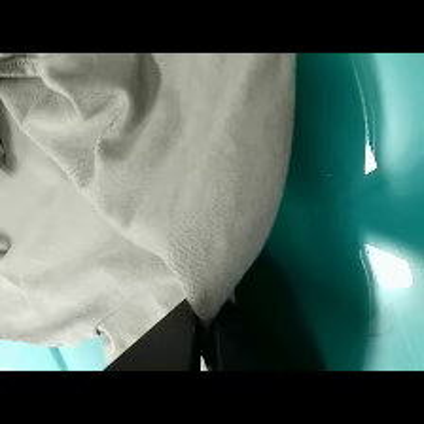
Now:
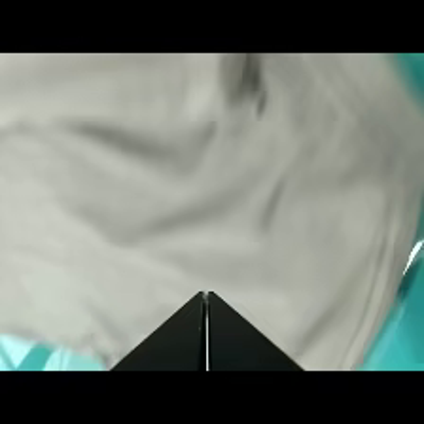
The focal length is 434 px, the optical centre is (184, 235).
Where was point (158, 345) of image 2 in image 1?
on the gripper
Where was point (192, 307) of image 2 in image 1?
on the gripper
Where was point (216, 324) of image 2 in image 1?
on the gripper
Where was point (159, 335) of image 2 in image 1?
on the gripper
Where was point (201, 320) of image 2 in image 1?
on the gripper
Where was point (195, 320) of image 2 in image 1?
on the gripper
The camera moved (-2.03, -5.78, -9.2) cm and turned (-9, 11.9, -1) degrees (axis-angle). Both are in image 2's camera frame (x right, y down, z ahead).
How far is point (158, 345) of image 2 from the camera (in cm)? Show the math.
In image 1: it moves with the camera, so can't triangulate
Depth ≈ 11.8 cm
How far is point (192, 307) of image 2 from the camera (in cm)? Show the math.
In image 1: it moves with the camera, so can't triangulate
Depth ≈ 14.8 cm
